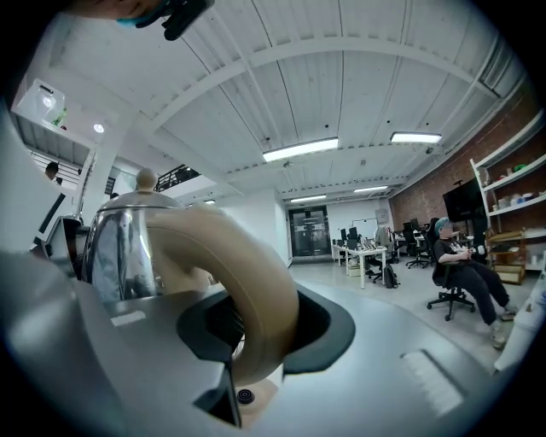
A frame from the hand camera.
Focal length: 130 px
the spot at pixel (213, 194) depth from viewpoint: 4.3 m
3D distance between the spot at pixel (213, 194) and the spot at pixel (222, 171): 1.5 m
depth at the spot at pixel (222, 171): 3.0 m
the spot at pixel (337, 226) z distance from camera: 4.6 m
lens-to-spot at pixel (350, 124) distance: 1.7 m
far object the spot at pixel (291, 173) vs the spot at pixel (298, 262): The spot at pixel (298, 262)
